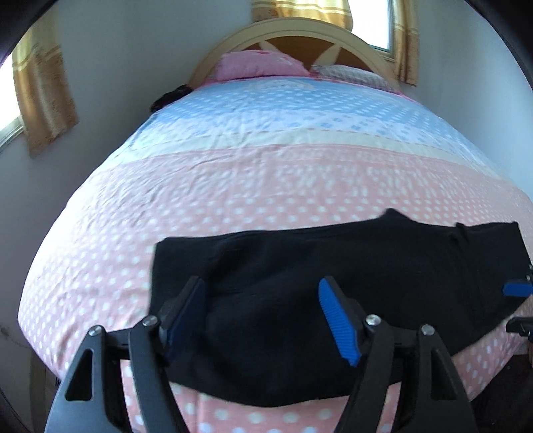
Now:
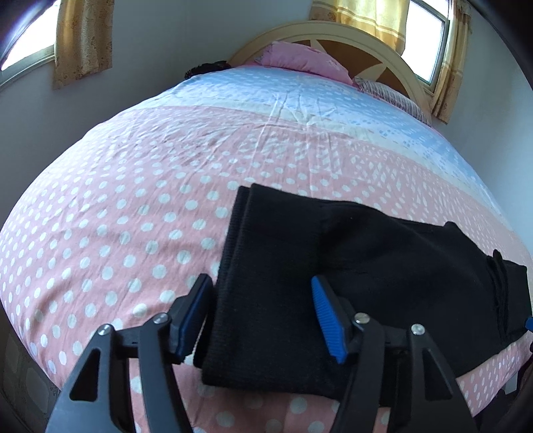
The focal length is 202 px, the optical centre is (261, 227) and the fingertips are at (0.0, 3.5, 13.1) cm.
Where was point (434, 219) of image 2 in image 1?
[374, 209]
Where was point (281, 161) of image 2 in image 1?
[203, 201]
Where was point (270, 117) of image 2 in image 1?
[206, 151]
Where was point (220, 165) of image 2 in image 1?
[155, 220]
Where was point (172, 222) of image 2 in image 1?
[125, 276]
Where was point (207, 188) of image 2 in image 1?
[144, 244]
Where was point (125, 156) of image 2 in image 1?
[94, 226]
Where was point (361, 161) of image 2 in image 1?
[289, 170]
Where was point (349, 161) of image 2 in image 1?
[274, 176]
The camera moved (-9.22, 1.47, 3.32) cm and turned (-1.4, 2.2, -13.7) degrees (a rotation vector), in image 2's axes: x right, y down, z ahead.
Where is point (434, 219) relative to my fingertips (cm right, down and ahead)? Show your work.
In image 1: (374, 209)
Lens distortion: too large to triangulate
Depth ≈ 19.1 cm
Right of the camera ≈ 22.5 cm
Down from the camera ≈ -1.0 cm
From the fingertips = (right, down, depth) − fingertips = (22.5, -1.0, 19.1) − (0.0, 3.5, 13.1) = (22.5, -4.5, 6.0) cm
Would closing now pinch that exact spot? no
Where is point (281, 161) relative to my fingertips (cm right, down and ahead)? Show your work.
In image 1: (203, 201)
Lens distortion: small
Without the rotation = (203, 201) rotated by (1.4, -2.2, 13.7) degrees = (203, 182)
Parallax in x = 203 − 281 = -78 px
Pixels from centre = 203 − 261 = -58 px
Depth = (focal length × move right − pixels from centre × move ahead) / parallax = (202 × (-9.22) − (-58) × 3.32) / (-78) = (-1862.44 − (-192.56)) / (-78) = -1669.88 / (-78) = 21.4 cm
Right of the camera ≈ 2.2 cm
Down from the camera ≈ -7.2 cm
From the fingertips = (right, down, depth) − fingertips = (2.2, -7.2, 21.4) − (0.0, 3.5, 13.1) = (2.2, -10.7, 8.3) cm
Would closing now pinch that exact spot? no
